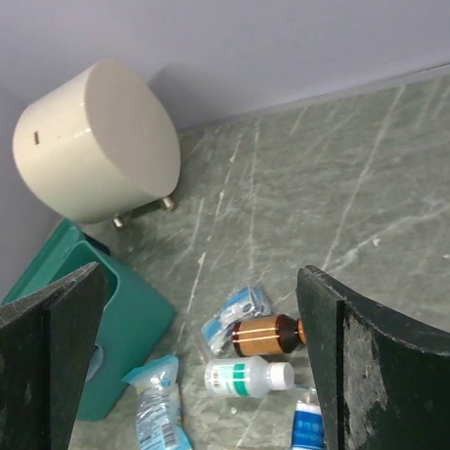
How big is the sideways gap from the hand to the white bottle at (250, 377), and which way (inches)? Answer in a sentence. To line the gripper up with the white bottle at (250, 377), it needs to move 1.6 in to the right.
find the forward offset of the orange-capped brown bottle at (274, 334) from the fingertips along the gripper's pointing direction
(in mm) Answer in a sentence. The orange-capped brown bottle at (274, 334) lies ahead of the gripper tips, along the gripper axis, by 97 mm.
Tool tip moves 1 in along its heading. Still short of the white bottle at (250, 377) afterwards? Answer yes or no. Yes
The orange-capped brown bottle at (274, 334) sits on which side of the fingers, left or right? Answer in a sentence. Compared with the jaws, the orange-capped brown bottle at (274, 334) is off to the right.
